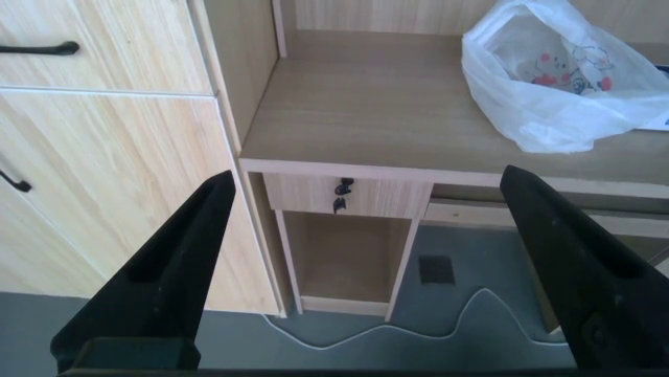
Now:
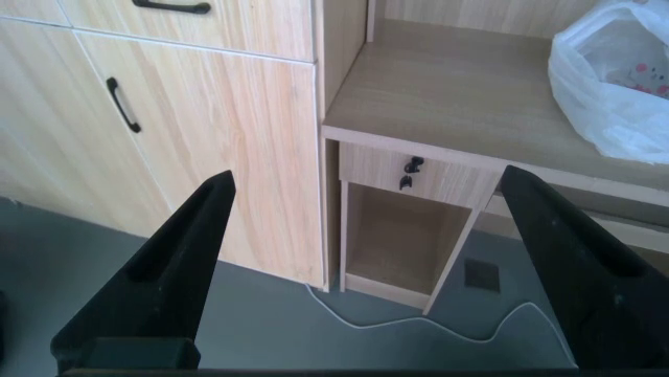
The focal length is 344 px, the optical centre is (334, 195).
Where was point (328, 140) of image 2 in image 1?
[251, 173]
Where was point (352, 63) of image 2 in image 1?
[267, 83]
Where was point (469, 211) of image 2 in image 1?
[409, 221]
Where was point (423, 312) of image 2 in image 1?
[385, 319]
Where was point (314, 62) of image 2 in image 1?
[214, 94]
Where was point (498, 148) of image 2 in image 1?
[425, 157]
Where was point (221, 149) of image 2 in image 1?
[133, 195]
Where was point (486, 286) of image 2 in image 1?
[441, 280]
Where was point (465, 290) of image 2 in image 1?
[422, 288]
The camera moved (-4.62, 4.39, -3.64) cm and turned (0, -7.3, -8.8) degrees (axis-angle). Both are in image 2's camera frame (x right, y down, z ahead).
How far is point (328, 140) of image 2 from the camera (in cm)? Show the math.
Same point in image 1: (251, 173)
Lens distortion: small
With the camera's turn undone = (251, 173) rotated by (0, 7.3, 8.8) degrees = (300, 165)
Shift in x = 300 − 328 = -28 px
Pixels from centre = 300 − 334 = -34 px
Depth = (focal length × move right − pixels from centre × move ahead) / shift = (344 × (-4.62) − (-34) × (-3.64)) / (-28) = (-1589.28 − 123.76) / (-28) = -1713.04 / (-28) = 61.2 cm
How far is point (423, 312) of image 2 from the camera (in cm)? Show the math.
Same point in image 1: (385, 319)
Lens distortion: small
With the camera's turn undone = (385, 319) rotated by (0, 7.3, 8.8) degrees = (410, 332)
Shift in y = 332 − 312 = 20 px
Pixels from centre = 332 − 195 = 137 px
Depth = (focal length × move down − pixels from centre × move ahead) / shift = (344 × 4.39 − 137 × (-3.64)) / 20 = (1510.16 − (-498.68)) / 20 = 2008.84 / 20 = 100.4 cm
